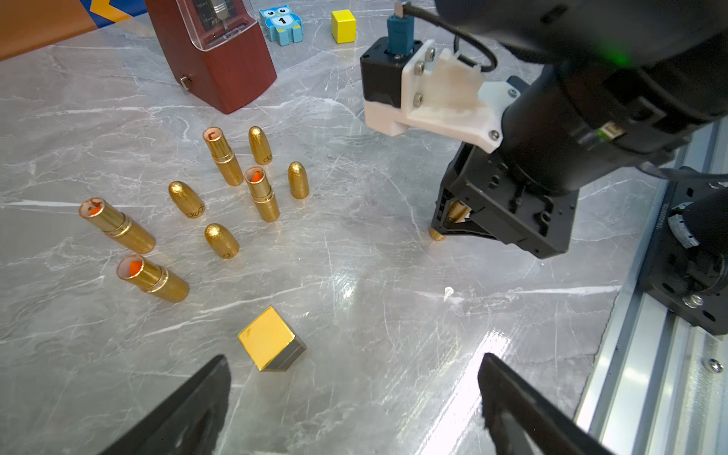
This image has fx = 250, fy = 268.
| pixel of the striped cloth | not in frame |
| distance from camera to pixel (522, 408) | 73 mm |
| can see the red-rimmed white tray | false |
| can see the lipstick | true |
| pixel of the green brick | green brick not visible |
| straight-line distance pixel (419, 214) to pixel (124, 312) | 271 mm |
